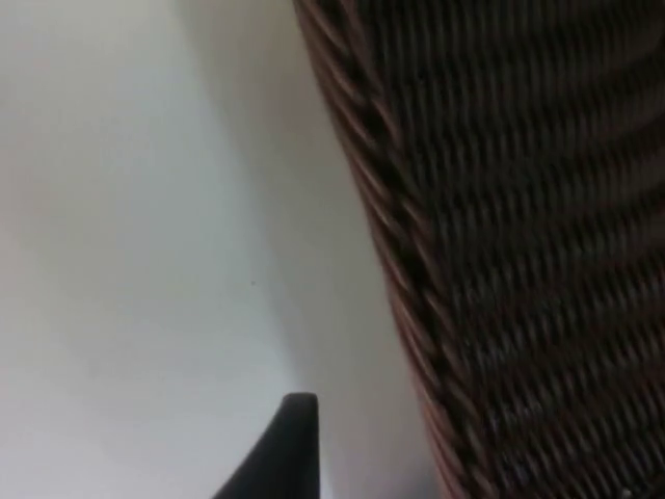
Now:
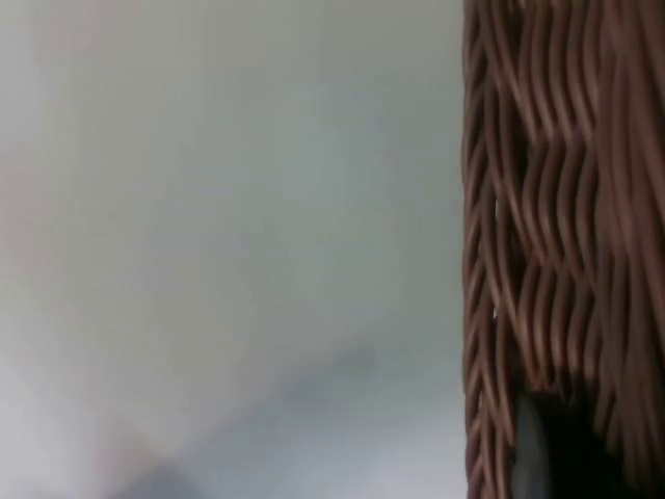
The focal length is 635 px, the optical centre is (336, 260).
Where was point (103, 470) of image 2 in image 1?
out of view
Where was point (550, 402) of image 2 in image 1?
on the gripper
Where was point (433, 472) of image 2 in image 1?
out of view
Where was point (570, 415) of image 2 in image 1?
on the gripper
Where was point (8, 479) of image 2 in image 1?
out of view
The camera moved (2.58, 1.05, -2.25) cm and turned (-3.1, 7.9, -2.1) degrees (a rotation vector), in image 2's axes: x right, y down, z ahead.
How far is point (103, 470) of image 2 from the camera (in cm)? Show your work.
Match in image 1: out of view, so can't triangulate
Depth: about 24.9 cm
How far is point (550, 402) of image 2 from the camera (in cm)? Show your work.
Match in image 1: it moves with the camera, so can't triangulate
Depth: about 11.5 cm
